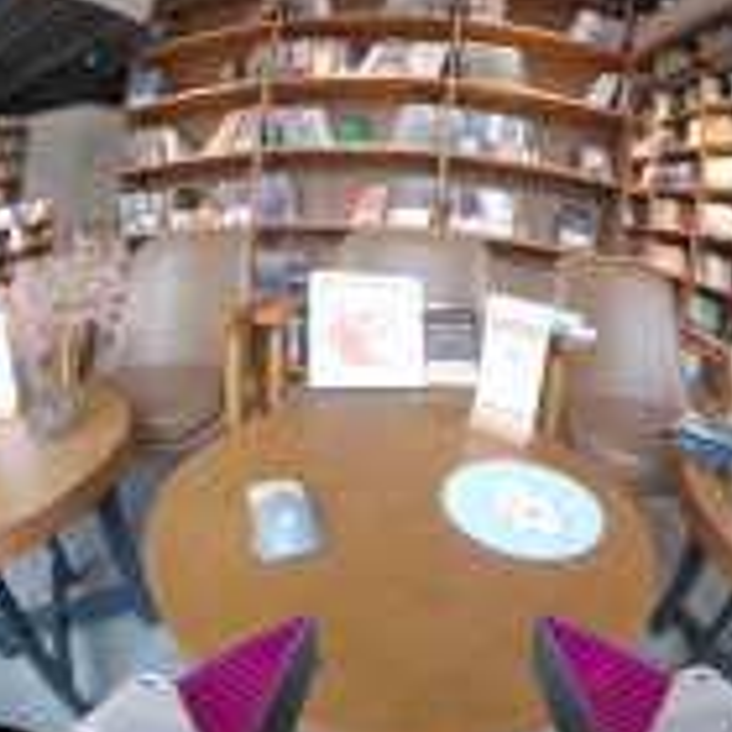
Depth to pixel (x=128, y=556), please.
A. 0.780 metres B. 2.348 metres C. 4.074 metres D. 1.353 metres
A. 0.780 metres
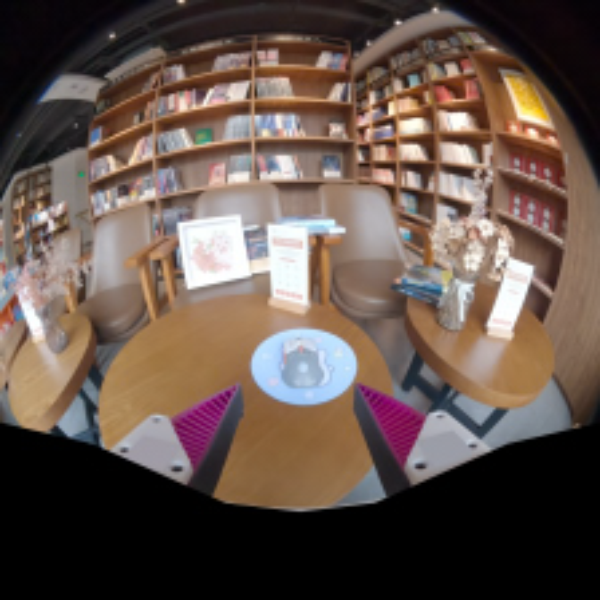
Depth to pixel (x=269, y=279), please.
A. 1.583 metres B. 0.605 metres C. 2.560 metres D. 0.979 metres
D. 0.979 metres
